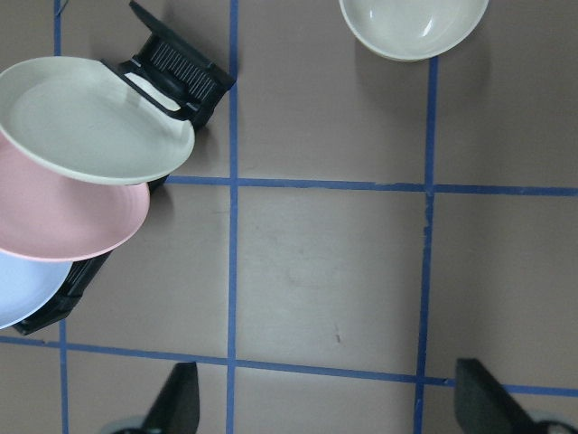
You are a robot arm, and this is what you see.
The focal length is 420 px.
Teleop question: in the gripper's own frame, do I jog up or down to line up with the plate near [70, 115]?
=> The gripper should go up.
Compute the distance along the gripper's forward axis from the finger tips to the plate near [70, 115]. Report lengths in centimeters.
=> 30.3cm in the pointing direction.
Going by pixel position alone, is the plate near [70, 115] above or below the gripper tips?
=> In the photo, the plate near [70, 115] is above the gripper tips.
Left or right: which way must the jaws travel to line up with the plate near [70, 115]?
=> For the plate near [70, 115], it's left.
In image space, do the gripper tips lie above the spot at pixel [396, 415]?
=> Yes.
